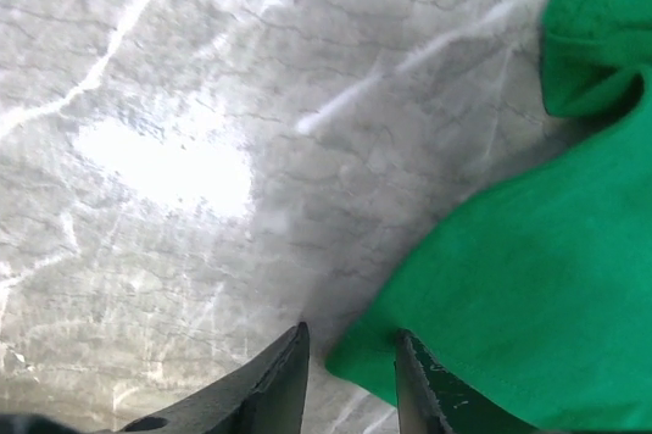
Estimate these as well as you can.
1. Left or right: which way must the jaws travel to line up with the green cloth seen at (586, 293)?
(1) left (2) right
2
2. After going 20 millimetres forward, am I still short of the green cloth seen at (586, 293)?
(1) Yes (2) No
2
